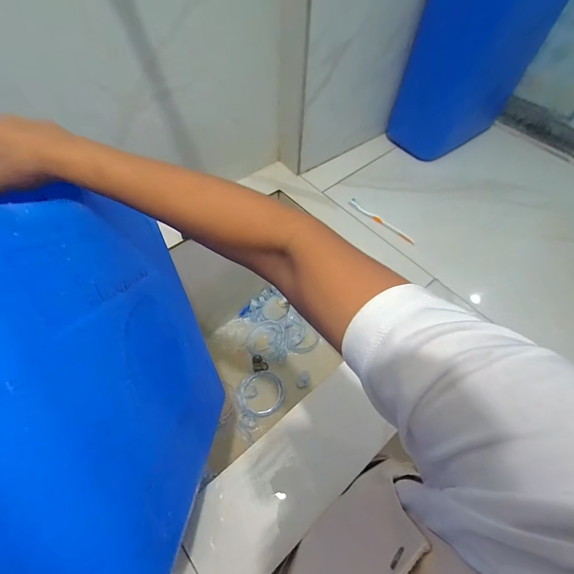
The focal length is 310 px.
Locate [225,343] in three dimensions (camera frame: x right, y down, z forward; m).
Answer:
(-0.193, 0.179, 0.978)

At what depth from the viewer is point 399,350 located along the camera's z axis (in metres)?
0.166

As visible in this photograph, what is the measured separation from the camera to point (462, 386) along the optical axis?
0.146 metres

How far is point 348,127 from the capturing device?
30.64 inches

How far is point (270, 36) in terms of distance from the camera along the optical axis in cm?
62.7

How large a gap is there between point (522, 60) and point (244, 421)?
109.1 cm

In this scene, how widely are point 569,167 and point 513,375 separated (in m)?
1.077

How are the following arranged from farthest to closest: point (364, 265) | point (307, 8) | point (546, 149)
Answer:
point (546, 149) > point (307, 8) > point (364, 265)

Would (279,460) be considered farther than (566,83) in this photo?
No

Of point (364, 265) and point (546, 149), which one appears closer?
point (364, 265)

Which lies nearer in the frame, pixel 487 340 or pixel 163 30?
pixel 487 340

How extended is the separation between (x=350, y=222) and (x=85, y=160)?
0.556m

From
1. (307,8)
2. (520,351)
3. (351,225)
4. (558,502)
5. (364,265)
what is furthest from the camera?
(351,225)

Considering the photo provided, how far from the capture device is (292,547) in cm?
39.0

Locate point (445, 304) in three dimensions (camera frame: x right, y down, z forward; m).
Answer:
(0.094, 0.010, 0.183)

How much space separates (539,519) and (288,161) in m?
0.779

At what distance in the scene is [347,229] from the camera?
0.723 m

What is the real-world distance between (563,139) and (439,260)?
43.4 cm

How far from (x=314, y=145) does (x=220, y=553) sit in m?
0.780

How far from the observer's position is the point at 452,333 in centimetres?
16.3

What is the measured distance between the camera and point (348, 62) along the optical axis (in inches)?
26.22

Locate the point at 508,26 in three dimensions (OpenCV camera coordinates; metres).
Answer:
(0.466, -0.547, 0.653)

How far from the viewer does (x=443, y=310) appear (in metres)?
0.177
